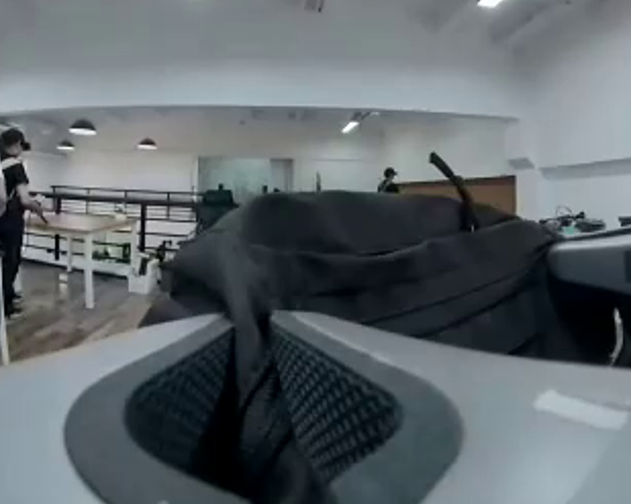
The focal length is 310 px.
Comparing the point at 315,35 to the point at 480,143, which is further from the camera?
the point at 480,143

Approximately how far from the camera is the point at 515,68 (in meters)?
3.690

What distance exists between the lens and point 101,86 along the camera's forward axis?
9.334 feet

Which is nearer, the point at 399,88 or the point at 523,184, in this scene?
the point at 399,88

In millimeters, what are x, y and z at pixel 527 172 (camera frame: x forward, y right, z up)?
(4119, 3145, 982)

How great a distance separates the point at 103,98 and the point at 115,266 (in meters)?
2.151

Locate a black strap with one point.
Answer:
(260,413)

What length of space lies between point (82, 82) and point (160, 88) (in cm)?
113.1

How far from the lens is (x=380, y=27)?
10.749 ft

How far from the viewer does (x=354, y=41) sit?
3266 millimetres

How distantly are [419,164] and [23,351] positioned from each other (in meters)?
6.002

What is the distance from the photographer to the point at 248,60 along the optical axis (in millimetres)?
3099

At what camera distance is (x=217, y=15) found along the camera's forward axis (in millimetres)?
2893

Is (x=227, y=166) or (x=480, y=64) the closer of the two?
(x=480, y=64)

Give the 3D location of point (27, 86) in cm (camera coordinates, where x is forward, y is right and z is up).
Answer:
(263.5, -389.7, 203.0)

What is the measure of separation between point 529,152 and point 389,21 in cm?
267.3

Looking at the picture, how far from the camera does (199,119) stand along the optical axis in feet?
15.152

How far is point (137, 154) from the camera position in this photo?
4.568 meters
